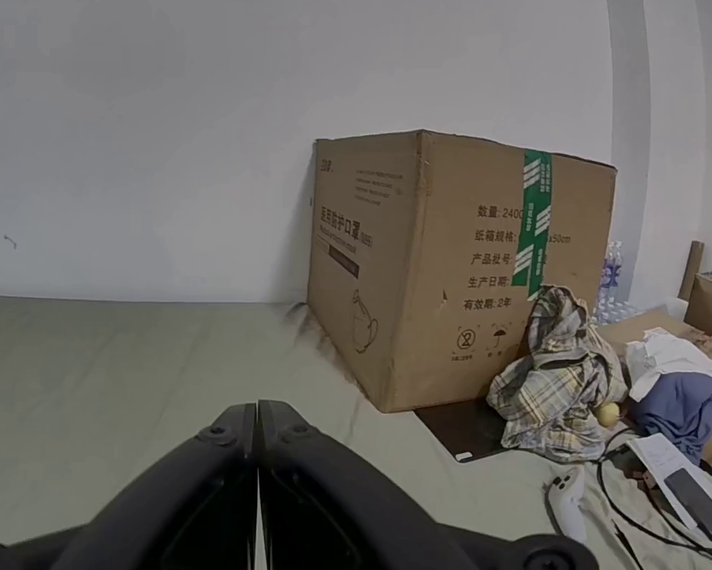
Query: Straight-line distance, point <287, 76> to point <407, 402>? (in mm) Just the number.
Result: 903
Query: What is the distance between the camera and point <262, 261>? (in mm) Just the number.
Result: 1185
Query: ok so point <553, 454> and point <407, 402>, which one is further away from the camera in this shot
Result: point <407, 402>
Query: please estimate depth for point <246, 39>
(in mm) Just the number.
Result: 958
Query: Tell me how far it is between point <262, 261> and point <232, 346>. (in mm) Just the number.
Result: 348
